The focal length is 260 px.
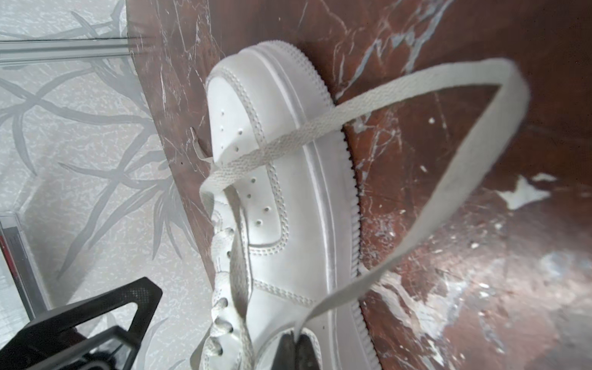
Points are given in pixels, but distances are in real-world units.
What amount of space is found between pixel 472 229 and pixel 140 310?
178 mm

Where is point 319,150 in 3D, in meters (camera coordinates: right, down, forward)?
(0.012, -0.015, 0.128)

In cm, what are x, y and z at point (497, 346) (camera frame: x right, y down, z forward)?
(8.4, 6.3, 10.5)

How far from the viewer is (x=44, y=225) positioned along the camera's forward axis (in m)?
0.582

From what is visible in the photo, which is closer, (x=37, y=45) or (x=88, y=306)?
(x=88, y=306)

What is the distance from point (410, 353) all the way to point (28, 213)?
0.795 m

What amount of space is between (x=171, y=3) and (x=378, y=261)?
33.8 centimetres

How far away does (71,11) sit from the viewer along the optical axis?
0.542 m

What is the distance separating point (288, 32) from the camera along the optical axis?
0.511 ft

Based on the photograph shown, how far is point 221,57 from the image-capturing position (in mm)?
238

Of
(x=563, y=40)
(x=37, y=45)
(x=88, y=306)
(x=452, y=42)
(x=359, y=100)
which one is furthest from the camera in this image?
(x=37, y=45)

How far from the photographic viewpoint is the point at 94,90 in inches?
25.65

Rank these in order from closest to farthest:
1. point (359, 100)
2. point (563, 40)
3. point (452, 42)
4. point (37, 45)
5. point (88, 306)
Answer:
point (563, 40) < point (452, 42) < point (359, 100) < point (88, 306) < point (37, 45)

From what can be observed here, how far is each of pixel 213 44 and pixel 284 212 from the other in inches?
7.62

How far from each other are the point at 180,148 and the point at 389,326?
462 millimetres

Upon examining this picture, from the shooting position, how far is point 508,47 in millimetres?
80

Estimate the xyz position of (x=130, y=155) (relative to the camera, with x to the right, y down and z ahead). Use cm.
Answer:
(-44.0, -7.1, 68.2)

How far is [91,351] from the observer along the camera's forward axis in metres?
0.111

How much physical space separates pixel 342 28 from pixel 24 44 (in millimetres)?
790

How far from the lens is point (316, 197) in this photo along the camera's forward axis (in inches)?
5.03

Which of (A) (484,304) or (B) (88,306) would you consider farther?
(B) (88,306)

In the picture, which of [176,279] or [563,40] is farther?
[176,279]

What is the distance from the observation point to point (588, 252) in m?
0.077
